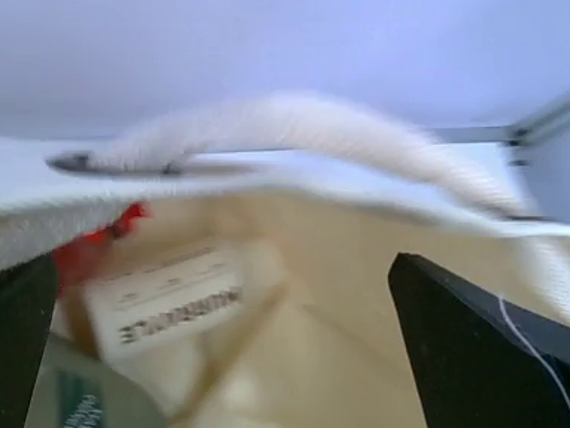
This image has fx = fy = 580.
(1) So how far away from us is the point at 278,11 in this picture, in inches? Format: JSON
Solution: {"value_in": 15.9}
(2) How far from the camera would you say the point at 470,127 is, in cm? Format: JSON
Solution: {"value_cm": 76.4}
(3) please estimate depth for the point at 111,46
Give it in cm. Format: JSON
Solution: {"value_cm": 38.3}
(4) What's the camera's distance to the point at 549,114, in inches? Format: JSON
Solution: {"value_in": 31.7}
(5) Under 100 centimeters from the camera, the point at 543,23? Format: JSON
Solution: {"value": true}
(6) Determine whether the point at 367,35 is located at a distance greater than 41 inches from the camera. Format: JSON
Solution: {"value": false}
